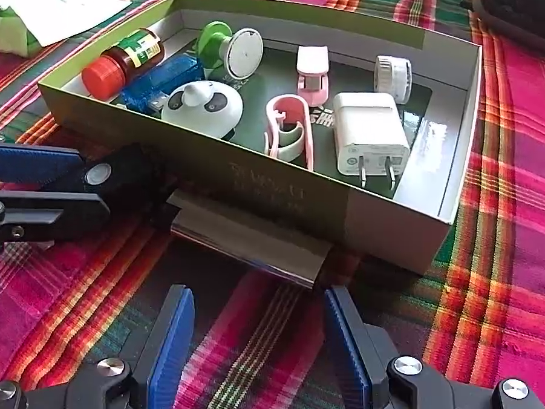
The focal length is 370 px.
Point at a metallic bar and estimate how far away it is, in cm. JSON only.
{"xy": [251, 241], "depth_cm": 14.5}
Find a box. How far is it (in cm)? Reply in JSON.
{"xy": [378, 219], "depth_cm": 12.7}
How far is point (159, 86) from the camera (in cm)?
21.4
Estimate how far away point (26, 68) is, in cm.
31.1
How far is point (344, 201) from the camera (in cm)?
12.9
